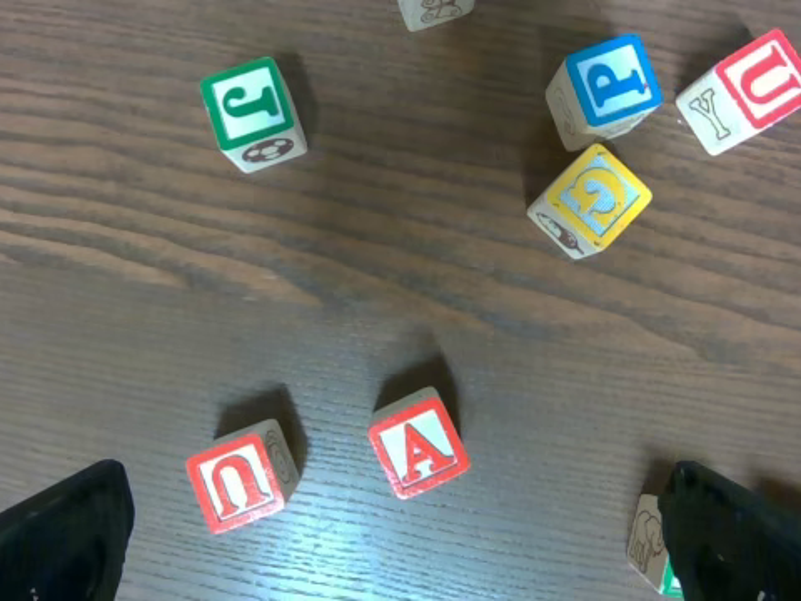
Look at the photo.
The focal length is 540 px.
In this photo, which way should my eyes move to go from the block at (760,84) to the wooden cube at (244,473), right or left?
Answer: Left.
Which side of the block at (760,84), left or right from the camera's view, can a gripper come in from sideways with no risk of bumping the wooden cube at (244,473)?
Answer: Right.
